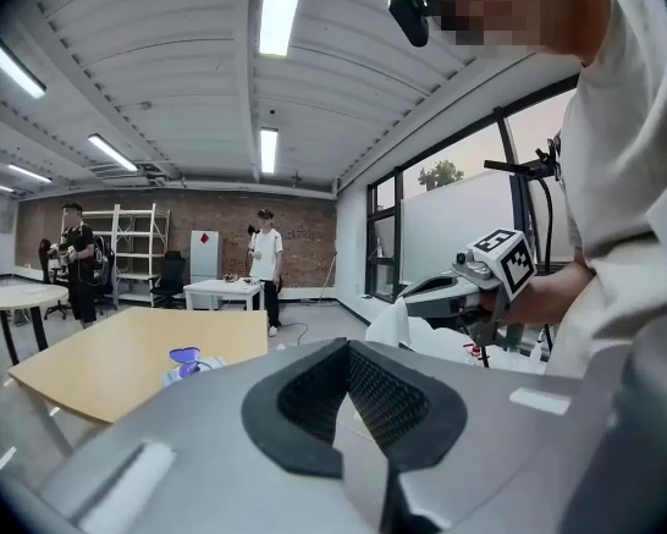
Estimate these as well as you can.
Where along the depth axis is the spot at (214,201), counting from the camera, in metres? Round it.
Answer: 3.6 m.
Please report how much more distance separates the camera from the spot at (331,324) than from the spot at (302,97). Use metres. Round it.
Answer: 1.6 m.
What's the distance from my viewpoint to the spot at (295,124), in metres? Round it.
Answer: 2.1 m.
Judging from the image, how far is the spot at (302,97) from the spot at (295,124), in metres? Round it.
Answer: 0.5 m.
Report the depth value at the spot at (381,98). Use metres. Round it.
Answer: 1.5 m.
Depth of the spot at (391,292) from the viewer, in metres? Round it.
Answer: 3.2 m.
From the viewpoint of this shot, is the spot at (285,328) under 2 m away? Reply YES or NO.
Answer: NO.
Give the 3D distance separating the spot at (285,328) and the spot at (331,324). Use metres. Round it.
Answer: 0.8 m.
